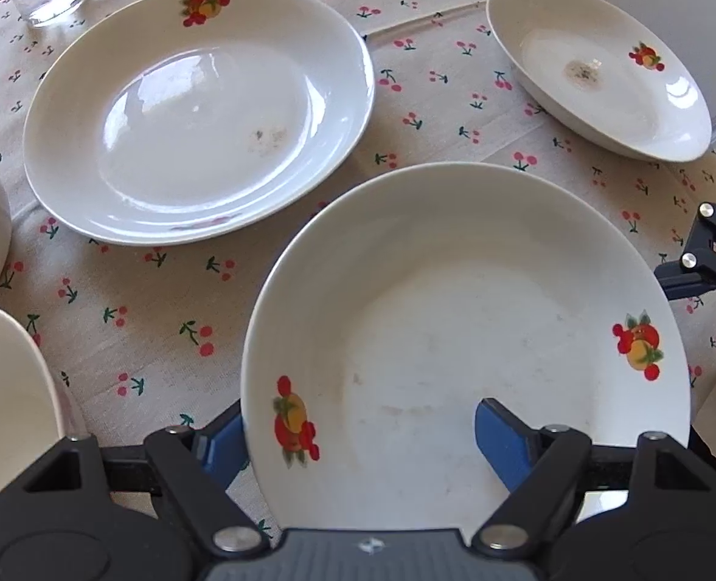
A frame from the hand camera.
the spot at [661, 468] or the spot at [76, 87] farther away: The spot at [76, 87].
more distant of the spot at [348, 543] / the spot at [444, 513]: The spot at [444, 513].
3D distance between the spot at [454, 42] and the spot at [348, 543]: 0.300 m.
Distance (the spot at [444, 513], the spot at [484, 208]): 0.115 m.
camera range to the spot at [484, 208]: 0.169 m.
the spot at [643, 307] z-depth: 0.158 m.
